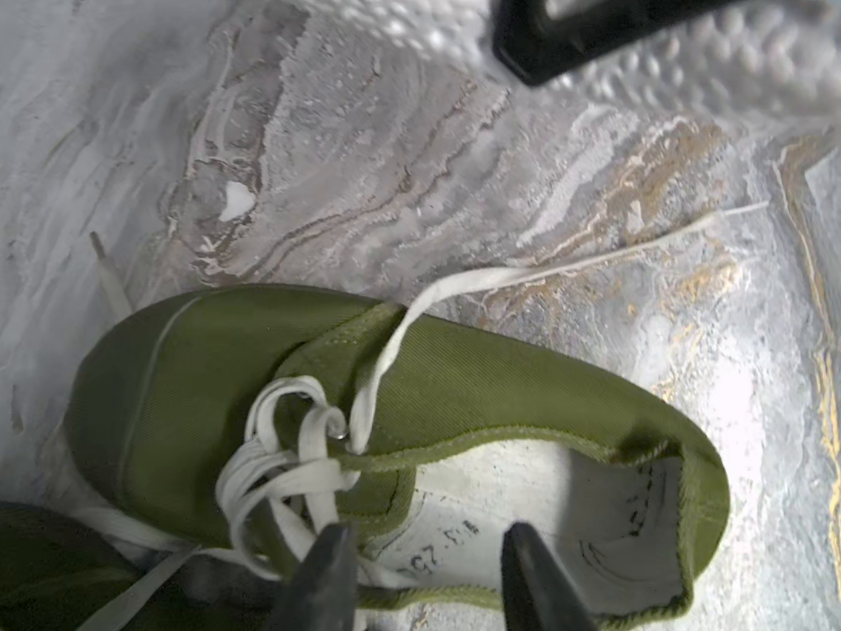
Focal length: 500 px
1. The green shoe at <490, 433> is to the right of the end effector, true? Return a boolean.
true
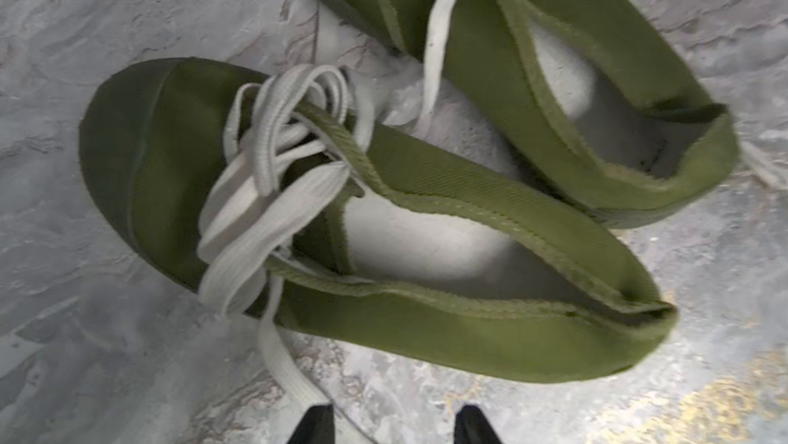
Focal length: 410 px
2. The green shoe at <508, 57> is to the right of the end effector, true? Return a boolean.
true
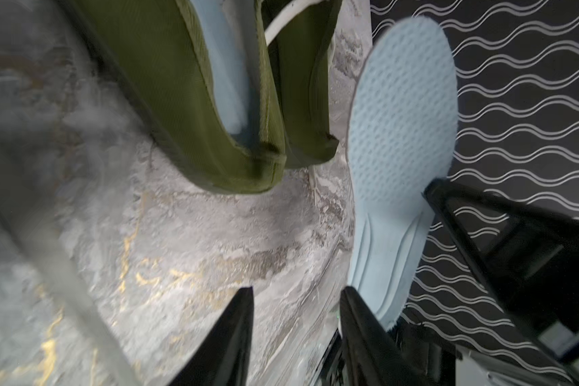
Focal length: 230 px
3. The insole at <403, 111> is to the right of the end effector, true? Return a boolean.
true
